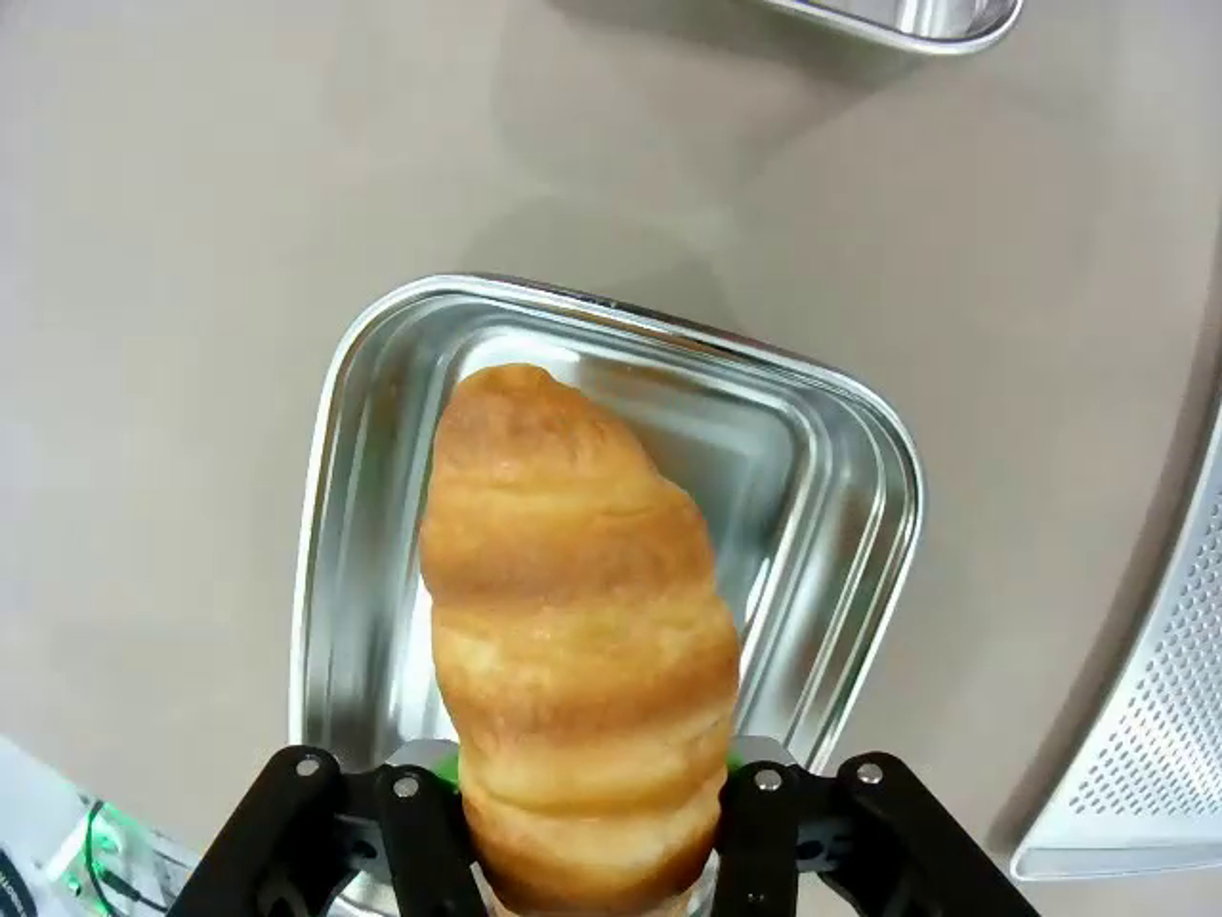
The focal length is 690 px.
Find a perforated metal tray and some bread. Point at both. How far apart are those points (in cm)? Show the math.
Perforated metal tray: at (1135, 807), depth: about 21.5 cm
Bread: at (587, 640), depth: about 8.9 cm
Offset in the image plane: about 26.5 cm
Depth offset = 21.5 - 8.9 = 12.6 cm
Distance = sqrt(offset in the image plane^2 + depth offset^2) = sqrt(26.5^2 + 12.6^2) = 29.3 cm
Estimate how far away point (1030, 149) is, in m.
0.16
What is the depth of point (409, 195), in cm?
17.2
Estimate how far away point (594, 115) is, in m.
0.16
